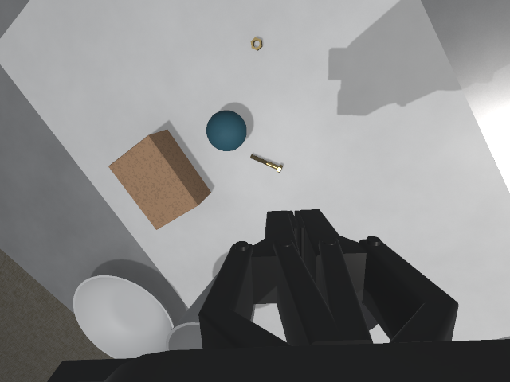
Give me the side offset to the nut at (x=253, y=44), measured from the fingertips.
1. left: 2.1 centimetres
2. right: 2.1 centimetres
1. left: 2.1 centimetres

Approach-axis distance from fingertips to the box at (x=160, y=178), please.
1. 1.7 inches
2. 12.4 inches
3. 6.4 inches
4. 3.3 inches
3. 6.4 inches

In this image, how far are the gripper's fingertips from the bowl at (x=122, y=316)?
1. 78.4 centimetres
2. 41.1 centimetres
2. 41.1 centimetres

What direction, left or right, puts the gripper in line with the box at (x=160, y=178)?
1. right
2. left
2. left

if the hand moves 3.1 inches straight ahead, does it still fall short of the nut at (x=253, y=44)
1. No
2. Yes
2. Yes

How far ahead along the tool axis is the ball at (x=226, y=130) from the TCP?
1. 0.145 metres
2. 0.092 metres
1. 0.145 metres

